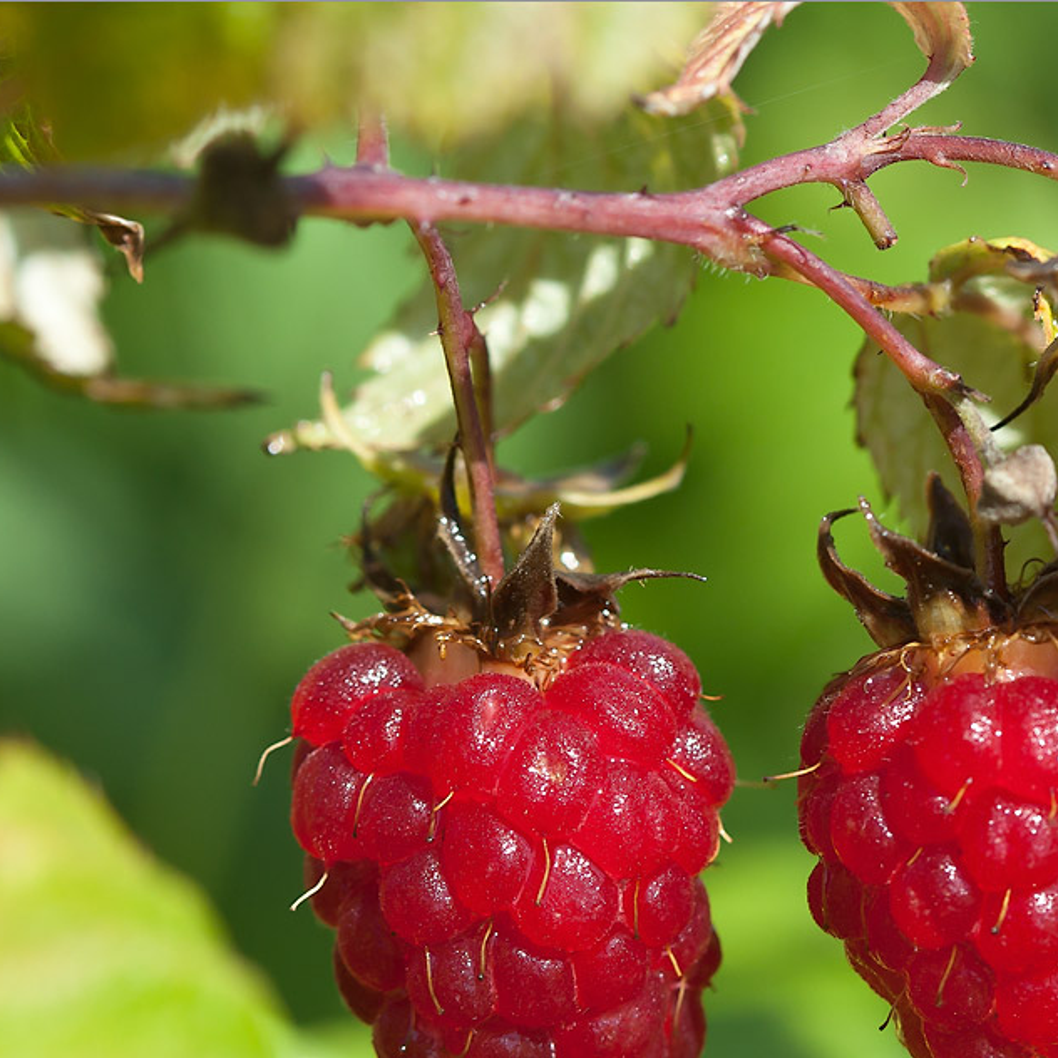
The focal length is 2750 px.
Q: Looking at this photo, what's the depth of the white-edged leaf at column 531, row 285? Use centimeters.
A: 14.2 cm
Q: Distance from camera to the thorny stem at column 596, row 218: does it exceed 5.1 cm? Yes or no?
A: Yes
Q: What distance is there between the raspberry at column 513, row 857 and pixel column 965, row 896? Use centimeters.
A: 1.9 cm
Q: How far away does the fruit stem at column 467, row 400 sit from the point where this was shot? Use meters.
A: 0.116 m
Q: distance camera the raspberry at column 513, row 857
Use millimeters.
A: 114 mm
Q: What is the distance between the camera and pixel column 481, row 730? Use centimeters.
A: 11.4 cm
